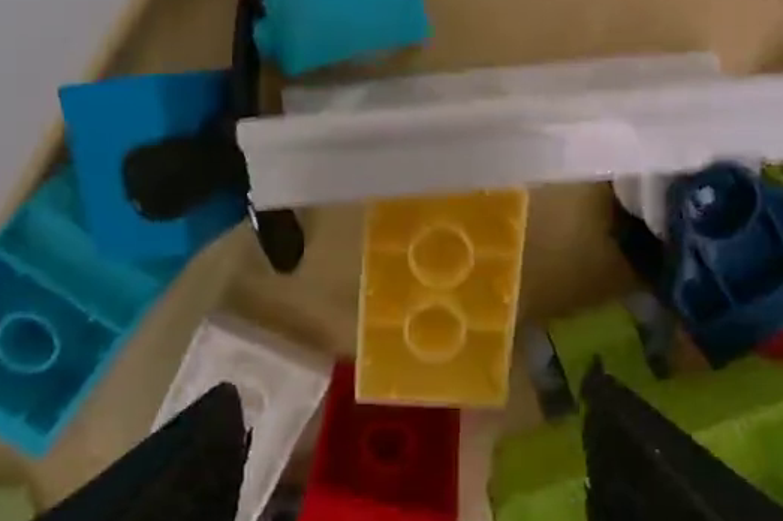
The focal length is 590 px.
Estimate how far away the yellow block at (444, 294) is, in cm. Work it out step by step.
Physical span ≈ 3.3 cm
Opposite edges: (359, 289), (517, 300)
Apparent span = √((517 - 359)² + (300 - 289)²) = 158 px
Depth = focal length · physical span / apparent span = 590 · 3.3 / 158 = 12.3 cm
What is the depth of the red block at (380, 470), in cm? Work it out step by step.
Physical span ≈ 3.3 cm
Opposite edges: (315, 455), (457, 489)
Apparent span = √((457 - 315)² + (489 - 455)²) = 146 px
Depth = focal length · physical span / apparent span = 590 · 3.3 / 146 = 13.3 cm
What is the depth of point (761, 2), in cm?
13.0
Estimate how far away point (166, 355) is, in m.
0.146
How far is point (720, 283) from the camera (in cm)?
10.8
